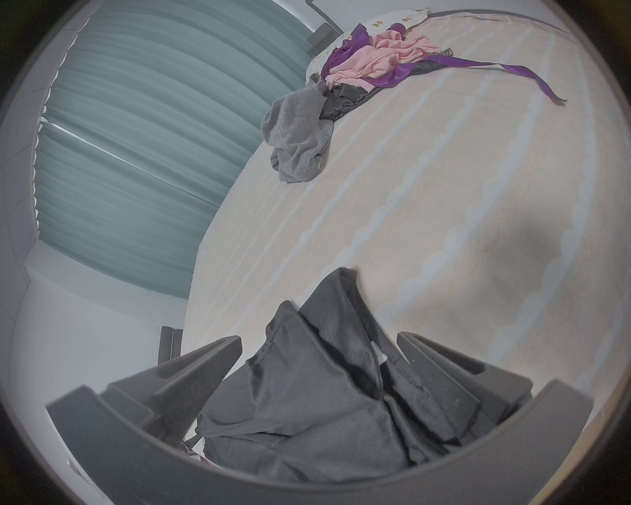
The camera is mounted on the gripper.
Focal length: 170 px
What depth does the camera see the surface at (217, 187) at?
136.0 cm.
How far into the scene is the surface at (291, 135), counting from the camera?
26.0 cm.
What depth does the camera see the surface at (193, 242) at?
164.0 cm.
Which is the closer of the two, the surface at (460, 211) or the surface at (203, 273)?
The surface at (460, 211).
